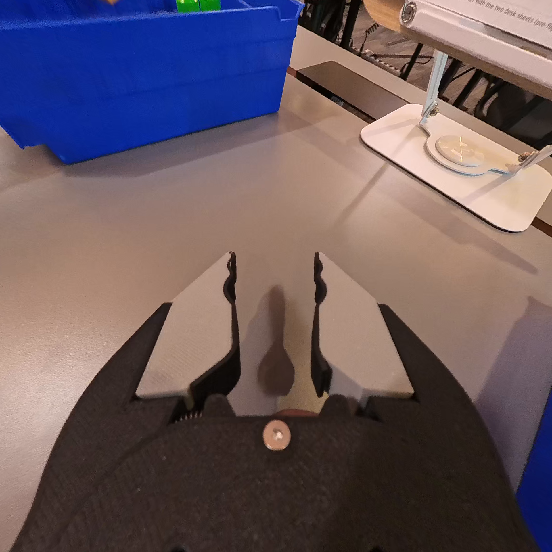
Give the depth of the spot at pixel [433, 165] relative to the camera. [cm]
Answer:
29.4 cm
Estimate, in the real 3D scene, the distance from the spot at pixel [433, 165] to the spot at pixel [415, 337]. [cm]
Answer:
31.0 cm
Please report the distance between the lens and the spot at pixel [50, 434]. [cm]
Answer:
13.4 cm
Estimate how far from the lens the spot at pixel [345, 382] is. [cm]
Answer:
6.5 cm
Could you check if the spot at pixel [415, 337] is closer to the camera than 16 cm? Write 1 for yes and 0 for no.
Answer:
1
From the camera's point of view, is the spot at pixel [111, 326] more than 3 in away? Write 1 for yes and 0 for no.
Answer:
1
